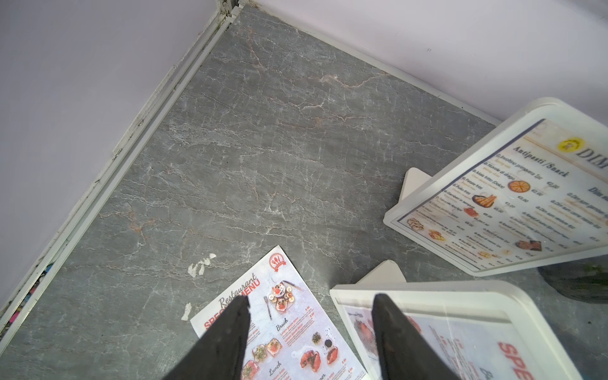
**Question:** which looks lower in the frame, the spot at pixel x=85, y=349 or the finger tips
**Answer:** The spot at pixel x=85, y=349 is lower in the frame.

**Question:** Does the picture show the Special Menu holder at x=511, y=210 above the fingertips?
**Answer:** Yes.

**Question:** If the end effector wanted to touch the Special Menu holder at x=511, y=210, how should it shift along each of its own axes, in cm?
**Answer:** The hand-frame displacement from the fingertips to the Special Menu holder at x=511, y=210 is 21.6 cm to the right, 3.4 cm down and 12.8 cm forward.

